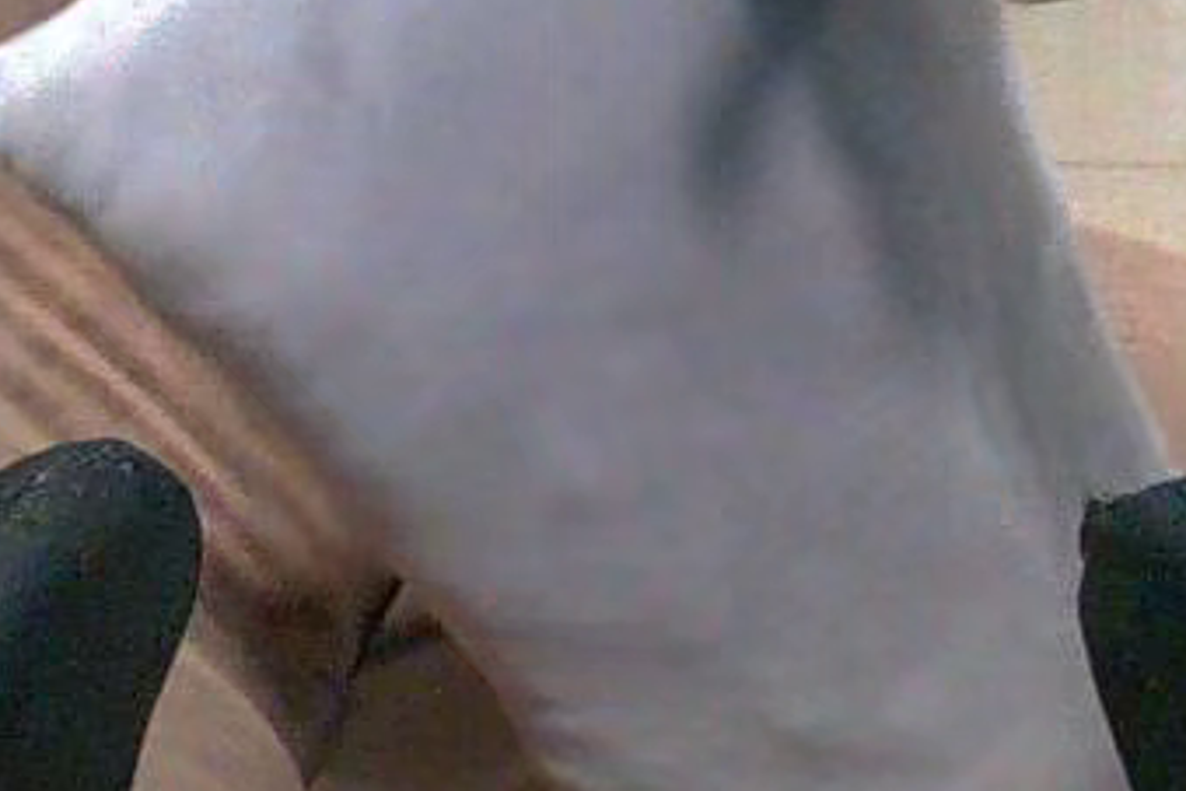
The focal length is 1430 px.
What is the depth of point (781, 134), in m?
0.35
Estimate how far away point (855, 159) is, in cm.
35.8
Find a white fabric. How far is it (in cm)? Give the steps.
Location: (561, 134)
Edges: (397, 557), (1006, 52)
Size in the image = √((1006 - 397)² + (557 - 52)²) = 791 px
True size ≈ 21.2 cm
Distance = focal length × true size / size in the image = 1430 × 21.2 / 791 = 38.3 cm
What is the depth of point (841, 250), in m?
0.37
